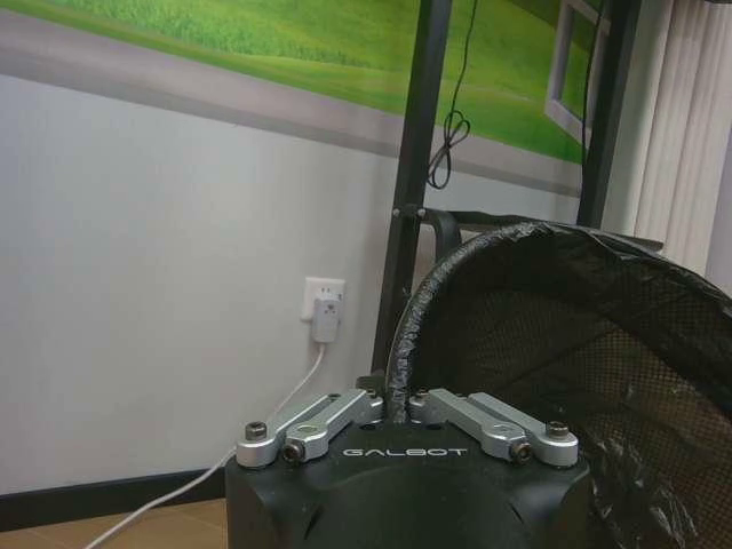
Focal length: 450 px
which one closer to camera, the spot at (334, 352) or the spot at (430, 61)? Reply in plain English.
The spot at (430, 61) is nearer.
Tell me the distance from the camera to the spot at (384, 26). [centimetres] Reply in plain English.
Approximately 86 cm.
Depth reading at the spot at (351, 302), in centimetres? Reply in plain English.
That's 92 cm.
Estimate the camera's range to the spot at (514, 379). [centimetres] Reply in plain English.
27 cm from the camera.
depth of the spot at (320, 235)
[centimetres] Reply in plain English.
87 cm or so.
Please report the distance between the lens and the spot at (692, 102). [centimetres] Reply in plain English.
It's about 111 cm away.
